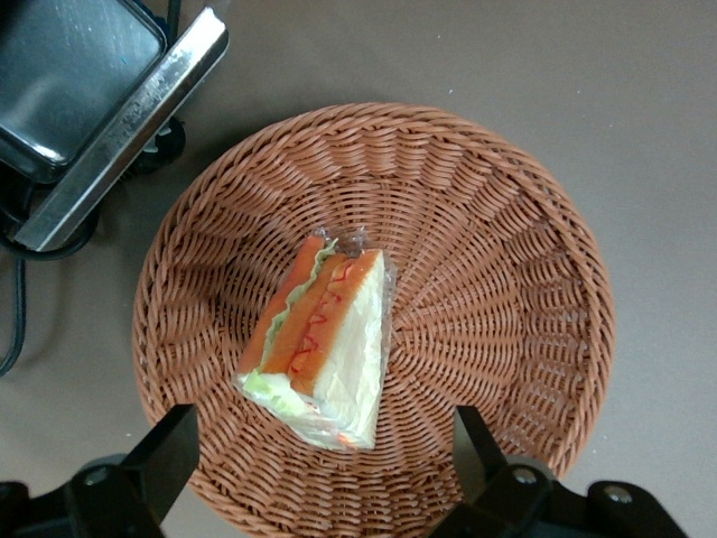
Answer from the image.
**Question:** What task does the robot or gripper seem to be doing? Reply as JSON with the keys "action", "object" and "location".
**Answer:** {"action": "picking up or placing", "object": "wrapped sandwich", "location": "wicker basket"}

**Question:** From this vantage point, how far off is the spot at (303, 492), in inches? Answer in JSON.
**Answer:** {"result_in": 12.0}

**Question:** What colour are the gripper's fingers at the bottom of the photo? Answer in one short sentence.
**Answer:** The gripper's fingers are black.

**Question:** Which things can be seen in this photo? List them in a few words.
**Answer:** Wrapped sandwich, wicker basket, gripper fingers, metal object, black cable

